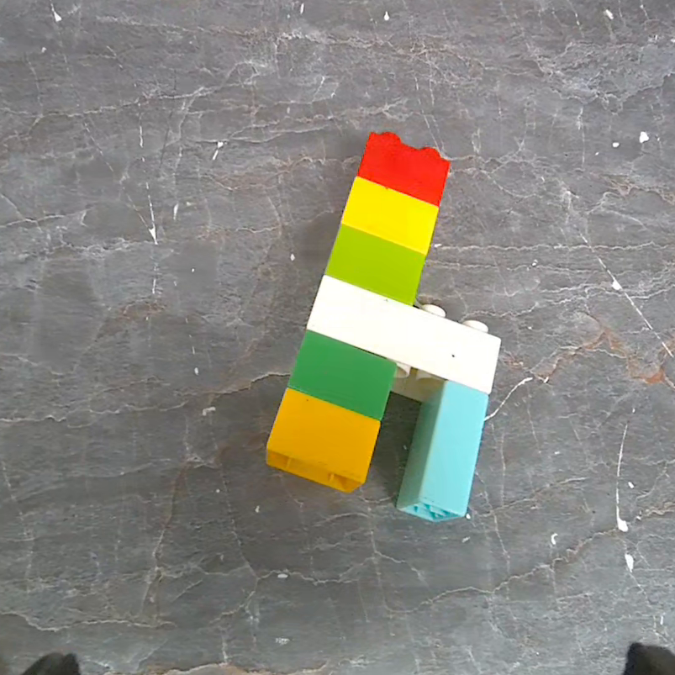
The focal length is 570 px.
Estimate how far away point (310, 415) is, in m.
0.175
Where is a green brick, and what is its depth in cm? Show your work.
Position in the image: (340, 375)
Edges: (297, 358), (388, 392)
Size in the image = sqrt((388 - 297)^2 + (392 - 358)^2) = 97 px
Physical size: about 3.1 cm
Depth = focal length * physical size / size in the image = 570 * 3.1 / 97 = 18.2 cm
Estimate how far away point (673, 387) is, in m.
0.233
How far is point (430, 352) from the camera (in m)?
0.186
